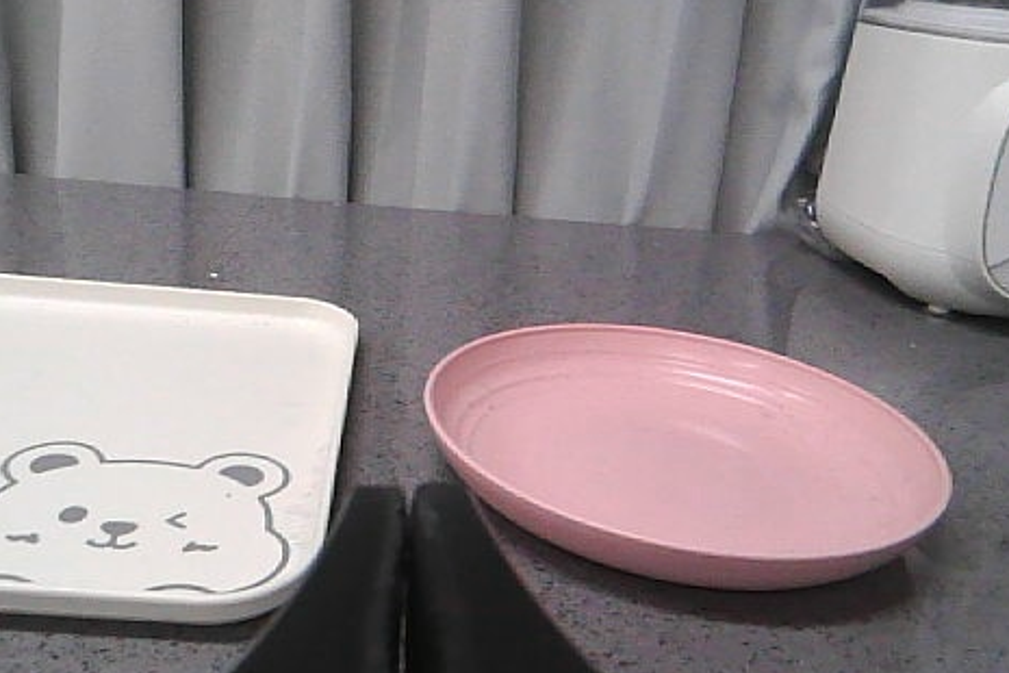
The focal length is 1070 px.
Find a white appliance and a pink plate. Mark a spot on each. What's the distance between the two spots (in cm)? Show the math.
White appliance: pixel (988, 159), depth ≈ 60.1 cm
Pink plate: pixel (686, 450), depth ≈ 44.5 cm
Offset across the image ≈ 24.9 cm
Depth offset = 60.1 − 44.5 = 15.6 cm
Total distance = √(offset across the image² + depth offset²) = √(24.9² + 15.6²) = 29.4 cm
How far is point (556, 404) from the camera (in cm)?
47.4
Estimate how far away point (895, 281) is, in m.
0.679
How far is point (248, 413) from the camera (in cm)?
45.2
